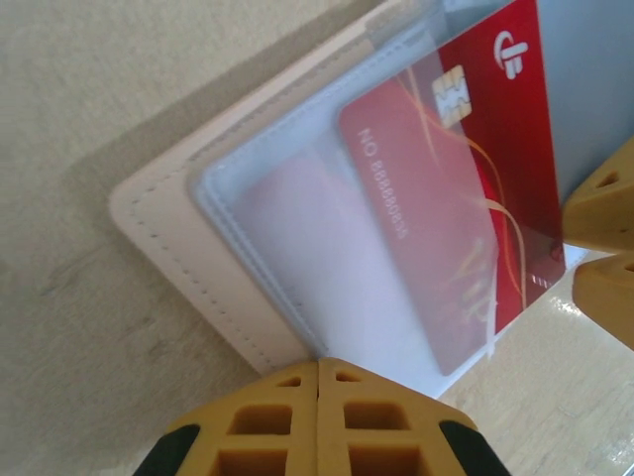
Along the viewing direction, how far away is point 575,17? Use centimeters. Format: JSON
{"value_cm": 9.9}
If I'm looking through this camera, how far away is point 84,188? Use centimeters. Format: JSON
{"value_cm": 6.7}
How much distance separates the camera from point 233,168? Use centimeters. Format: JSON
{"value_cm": 7.2}
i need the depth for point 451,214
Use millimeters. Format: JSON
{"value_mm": 94}
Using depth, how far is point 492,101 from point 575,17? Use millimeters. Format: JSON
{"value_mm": 39}
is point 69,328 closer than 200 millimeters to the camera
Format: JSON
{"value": true}
